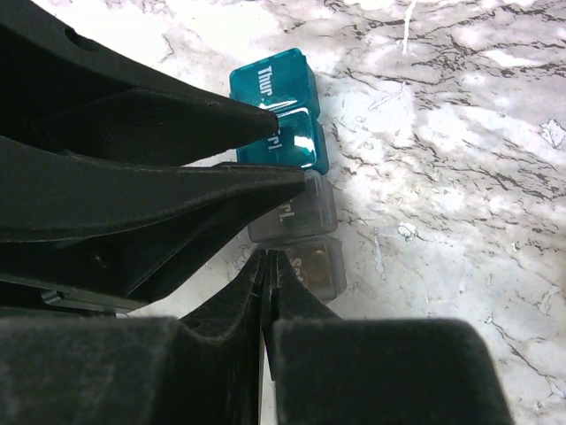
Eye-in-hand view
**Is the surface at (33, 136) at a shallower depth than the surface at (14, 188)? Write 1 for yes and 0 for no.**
0

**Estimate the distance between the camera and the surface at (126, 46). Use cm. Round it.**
23

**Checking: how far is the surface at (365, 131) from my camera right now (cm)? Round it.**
17

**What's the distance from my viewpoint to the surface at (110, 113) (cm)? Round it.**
11

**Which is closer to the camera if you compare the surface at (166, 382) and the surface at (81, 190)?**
surface at (166, 382)

